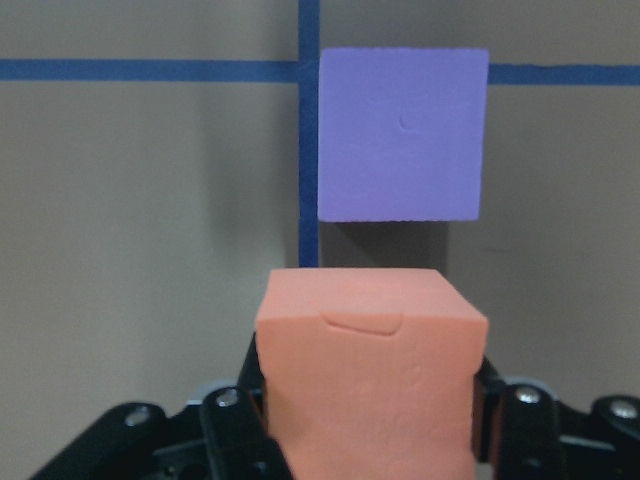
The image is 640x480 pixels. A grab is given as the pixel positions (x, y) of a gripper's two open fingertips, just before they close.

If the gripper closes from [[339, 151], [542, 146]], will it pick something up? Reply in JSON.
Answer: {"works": false, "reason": "finger_hits_object"}

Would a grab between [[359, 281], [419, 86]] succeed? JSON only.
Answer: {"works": false, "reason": "finger_hits_object"}

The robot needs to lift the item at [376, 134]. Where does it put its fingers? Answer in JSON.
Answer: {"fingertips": [[292, 141], [484, 143]]}

